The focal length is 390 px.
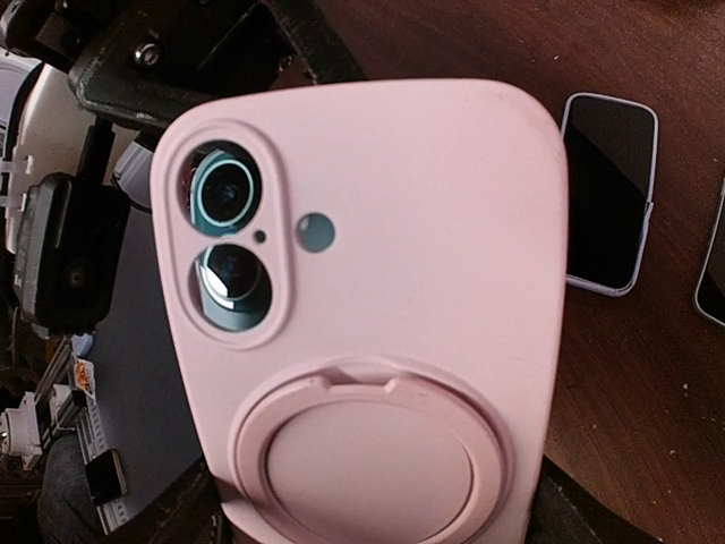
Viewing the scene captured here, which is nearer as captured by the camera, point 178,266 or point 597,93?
point 178,266

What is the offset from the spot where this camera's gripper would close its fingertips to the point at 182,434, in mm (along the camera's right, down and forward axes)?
(-209, 131, 279)

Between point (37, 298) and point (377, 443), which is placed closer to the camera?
point (377, 443)

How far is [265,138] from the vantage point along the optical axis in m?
0.06

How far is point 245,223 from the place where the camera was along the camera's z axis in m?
0.06

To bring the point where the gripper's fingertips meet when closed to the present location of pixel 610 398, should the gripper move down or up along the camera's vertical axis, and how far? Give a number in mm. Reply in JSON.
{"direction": "down", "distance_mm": 29}

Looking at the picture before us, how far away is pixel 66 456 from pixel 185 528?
0.74 meters

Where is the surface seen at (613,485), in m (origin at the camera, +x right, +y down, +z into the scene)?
(0.162, 0.142, 0.189)

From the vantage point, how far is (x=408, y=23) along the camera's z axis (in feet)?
1.18

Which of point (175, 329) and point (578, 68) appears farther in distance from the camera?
point (578, 68)

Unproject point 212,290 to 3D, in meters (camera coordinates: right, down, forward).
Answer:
(-0.027, 0.004, 0.064)

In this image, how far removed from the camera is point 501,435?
63mm

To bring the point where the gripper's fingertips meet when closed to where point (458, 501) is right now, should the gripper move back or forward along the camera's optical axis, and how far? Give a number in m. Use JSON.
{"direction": "back", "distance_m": 0.026}

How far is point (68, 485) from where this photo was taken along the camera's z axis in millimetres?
490

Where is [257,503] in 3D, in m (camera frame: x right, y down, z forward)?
(-0.024, 0.051, 0.070)

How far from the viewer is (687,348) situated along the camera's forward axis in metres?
0.19

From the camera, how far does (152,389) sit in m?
0.41

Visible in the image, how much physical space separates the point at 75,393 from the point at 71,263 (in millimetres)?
598

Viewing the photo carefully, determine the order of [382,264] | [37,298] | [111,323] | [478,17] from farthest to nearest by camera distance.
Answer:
[111,323] > [478,17] > [37,298] > [382,264]

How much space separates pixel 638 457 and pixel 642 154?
0.21 m

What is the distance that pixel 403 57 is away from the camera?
35.1 cm

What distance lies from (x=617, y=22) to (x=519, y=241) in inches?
14.14

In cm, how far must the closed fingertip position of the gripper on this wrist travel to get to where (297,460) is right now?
3.3

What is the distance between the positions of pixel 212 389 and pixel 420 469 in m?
0.04

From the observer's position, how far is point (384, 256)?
60 mm

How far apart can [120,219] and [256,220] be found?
8.6cm

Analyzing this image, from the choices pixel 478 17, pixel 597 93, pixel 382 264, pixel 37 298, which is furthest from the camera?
pixel 478 17
